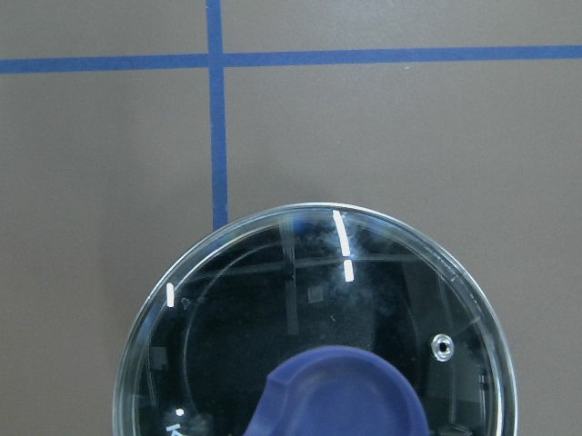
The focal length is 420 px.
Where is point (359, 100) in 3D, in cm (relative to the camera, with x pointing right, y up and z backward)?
(4.8, 8.3, -29.3)

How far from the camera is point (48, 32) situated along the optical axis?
0.943 feet

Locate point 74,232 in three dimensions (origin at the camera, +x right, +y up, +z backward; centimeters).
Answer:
(-14.2, -0.8, -27.6)

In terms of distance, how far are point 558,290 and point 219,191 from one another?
0.24 meters

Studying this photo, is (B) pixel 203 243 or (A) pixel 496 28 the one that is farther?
(A) pixel 496 28

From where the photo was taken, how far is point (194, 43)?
0.29m

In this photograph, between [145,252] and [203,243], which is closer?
[203,243]

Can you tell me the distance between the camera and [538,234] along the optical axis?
0.951 feet

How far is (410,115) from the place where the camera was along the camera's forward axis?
29.4cm

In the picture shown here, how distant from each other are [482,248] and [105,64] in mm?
286

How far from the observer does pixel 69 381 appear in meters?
0.27

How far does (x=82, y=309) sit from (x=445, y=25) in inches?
12.41

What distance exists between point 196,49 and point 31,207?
0.15m

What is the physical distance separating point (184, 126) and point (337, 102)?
0.11 metres

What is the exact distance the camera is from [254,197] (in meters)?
0.28

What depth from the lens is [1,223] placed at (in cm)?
27.4

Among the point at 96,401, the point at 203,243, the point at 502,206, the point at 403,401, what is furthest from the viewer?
the point at 502,206

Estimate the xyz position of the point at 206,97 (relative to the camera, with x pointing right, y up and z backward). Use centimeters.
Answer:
(-5.7, 8.4, -28.8)

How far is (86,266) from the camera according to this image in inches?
10.81

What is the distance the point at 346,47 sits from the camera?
11.66 inches

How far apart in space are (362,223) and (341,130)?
8.8 centimetres

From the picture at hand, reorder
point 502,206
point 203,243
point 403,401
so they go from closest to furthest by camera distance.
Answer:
point 403,401
point 203,243
point 502,206

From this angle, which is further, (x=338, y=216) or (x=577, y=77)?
(x=577, y=77)
